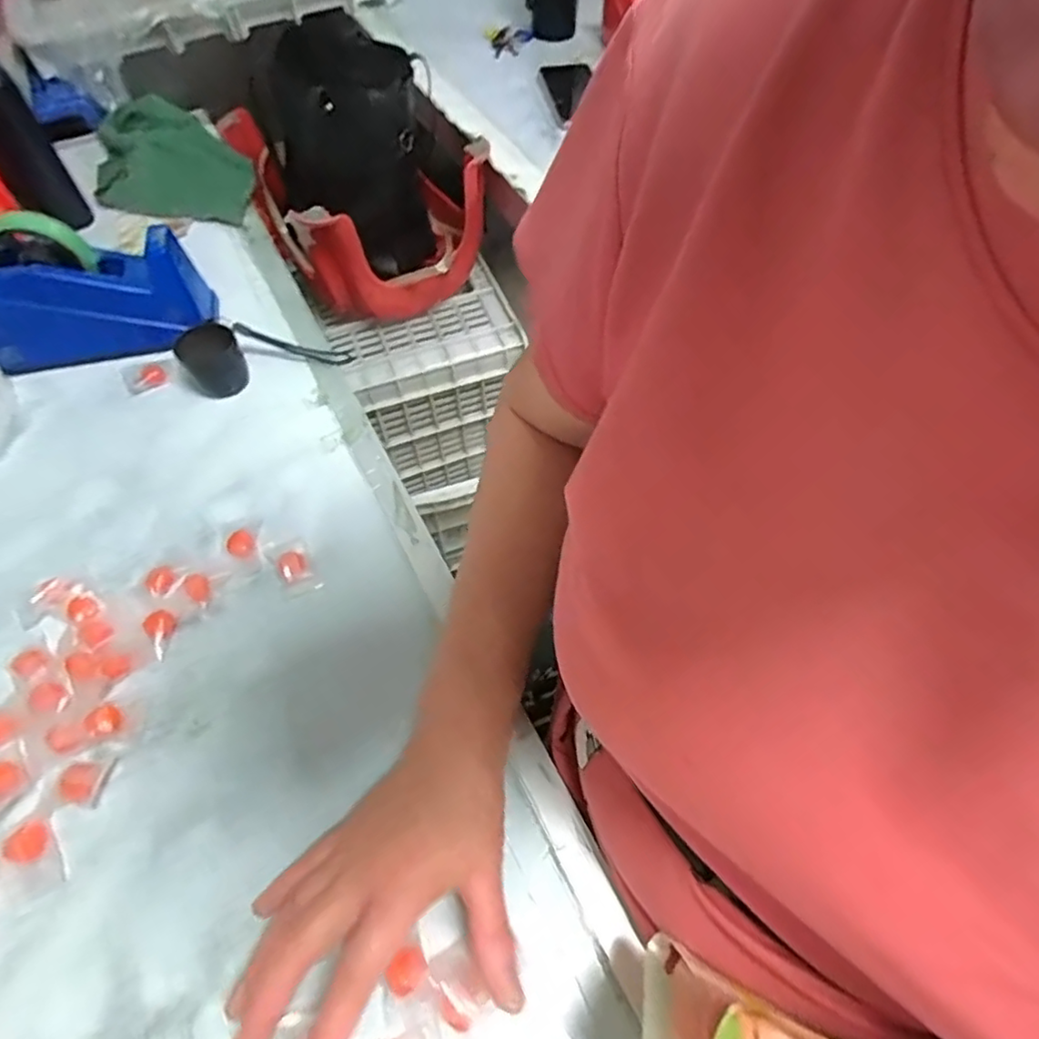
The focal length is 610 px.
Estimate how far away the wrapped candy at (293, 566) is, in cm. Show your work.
Endpoints: (271, 543), (297, 596)
Actual size ≈ 4.5 cm
Size in the image = sqrt((297 - 271)^2 + (596 - 543)^2) = 59 px
Depth = focal length * actual size / size in the image = 610 * 4.5 / 59 = 46.5 cm
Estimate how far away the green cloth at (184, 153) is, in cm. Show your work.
Endpoints: (97, 170), (254, 171)
Actual size ≈ 21.0 cm
Size in the image = sqrt((254 - 97)^2 + (171 - 170)^2) = 157 px
Depth = focal length * actual size / size in the image = 610 * 21.0 / 157 = 81.6 cm
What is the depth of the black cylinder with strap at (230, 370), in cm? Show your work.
Endpoints: (200, 392), (346, 351)
Actual size ≈ 14.6 cm
Size in the image = sqrt((346 - 200)^2 + (392 - 351)^2) = 152 px
Depth = focal length * actual size / size in the image = 610 * 14.6 / 152 = 58.6 cm
